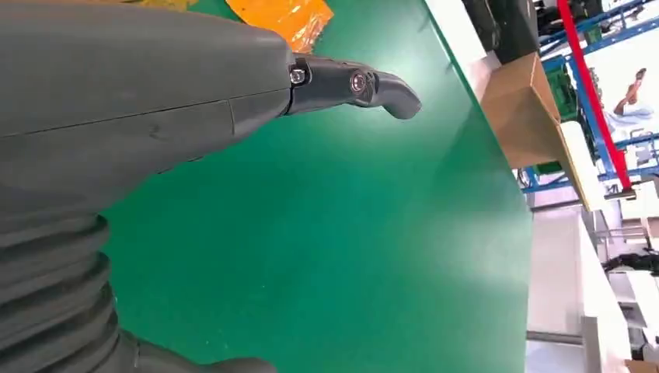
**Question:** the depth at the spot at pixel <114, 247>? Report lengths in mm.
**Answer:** 217 mm or so.

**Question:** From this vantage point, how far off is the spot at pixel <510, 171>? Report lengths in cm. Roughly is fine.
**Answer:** Roughly 85 cm.

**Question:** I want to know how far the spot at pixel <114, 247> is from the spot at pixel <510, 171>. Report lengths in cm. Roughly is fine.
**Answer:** Roughly 88 cm.

